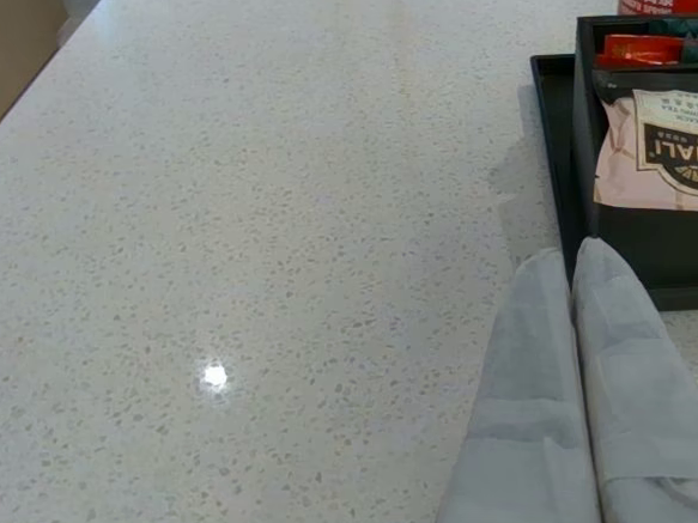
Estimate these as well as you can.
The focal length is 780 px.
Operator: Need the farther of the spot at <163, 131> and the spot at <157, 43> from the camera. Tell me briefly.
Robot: The spot at <157, 43>, I'd say.
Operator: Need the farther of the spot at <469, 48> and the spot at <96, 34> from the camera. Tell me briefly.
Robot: The spot at <96, 34>, I'd say.
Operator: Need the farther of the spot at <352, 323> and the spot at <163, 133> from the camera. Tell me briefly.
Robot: The spot at <163, 133>, I'd say.
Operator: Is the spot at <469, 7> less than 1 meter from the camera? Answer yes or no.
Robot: Yes
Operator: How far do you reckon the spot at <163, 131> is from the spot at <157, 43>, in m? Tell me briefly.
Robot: approx 0.13 meters
